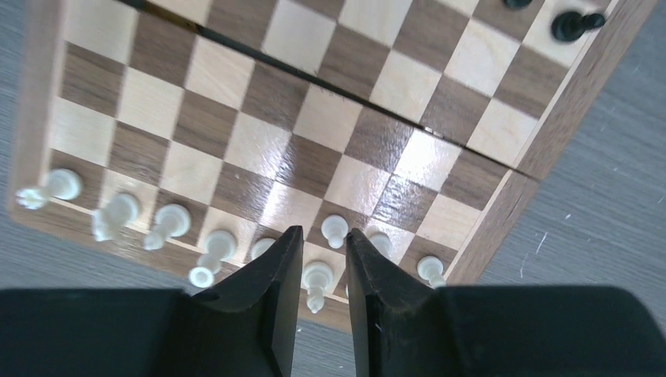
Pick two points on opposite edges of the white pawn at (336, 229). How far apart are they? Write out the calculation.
Actual span ~ 1.6 cm
Edge pixels: (325, 237), (347, 223)
Span in pixels = sqrt((347 - 325)**2 + (237 - 223)**2) = 26 px
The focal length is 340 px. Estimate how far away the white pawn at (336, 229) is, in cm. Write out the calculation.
Depth = focal length * actual span / span in pixels = 340 * 1.6 / 26 = 20.9 cm
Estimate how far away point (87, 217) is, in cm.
20.3
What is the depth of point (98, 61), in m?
0.174
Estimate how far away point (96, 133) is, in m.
0.186
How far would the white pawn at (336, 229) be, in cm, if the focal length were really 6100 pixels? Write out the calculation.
Depth = focal length * actual span / span in pixels = 6100 * 1.6 / 26 = 375.4 cm
